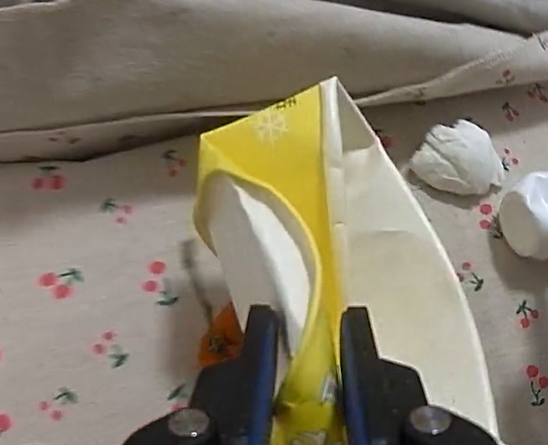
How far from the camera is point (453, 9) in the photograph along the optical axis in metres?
0.21

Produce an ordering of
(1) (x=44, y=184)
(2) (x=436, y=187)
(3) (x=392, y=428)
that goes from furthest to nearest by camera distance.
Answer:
(2) (x=436, y=187) > (1) (x=44, y=184) > (3) (x=392, y=428)

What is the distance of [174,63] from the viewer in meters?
0.18

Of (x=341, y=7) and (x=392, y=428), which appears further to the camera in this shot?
(x=341, y=7)

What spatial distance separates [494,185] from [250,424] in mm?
198

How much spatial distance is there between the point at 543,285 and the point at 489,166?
6.2cm

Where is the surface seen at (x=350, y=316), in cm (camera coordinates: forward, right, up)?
(10.8, 1.6, -2.0)

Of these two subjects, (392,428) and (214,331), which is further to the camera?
(214,331)

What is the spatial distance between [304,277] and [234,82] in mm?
100

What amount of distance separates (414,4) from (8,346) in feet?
0.72

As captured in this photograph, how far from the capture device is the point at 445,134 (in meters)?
0.22

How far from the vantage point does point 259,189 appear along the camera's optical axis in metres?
0.13

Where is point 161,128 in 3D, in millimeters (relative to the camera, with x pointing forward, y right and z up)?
(205, -46, 38)

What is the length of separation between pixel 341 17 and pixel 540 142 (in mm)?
138

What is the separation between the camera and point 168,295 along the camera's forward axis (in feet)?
0.65

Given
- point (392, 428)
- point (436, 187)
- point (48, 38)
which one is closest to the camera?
point (392, 428)

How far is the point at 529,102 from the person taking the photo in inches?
10.29

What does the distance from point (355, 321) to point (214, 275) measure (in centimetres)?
10.5

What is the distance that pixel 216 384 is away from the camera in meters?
0.09

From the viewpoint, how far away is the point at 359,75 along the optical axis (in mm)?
203

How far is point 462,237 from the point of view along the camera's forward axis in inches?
8.70

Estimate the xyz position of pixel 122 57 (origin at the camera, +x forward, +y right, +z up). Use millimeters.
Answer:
(171, -54, 58)

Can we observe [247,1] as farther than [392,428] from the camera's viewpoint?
Yes
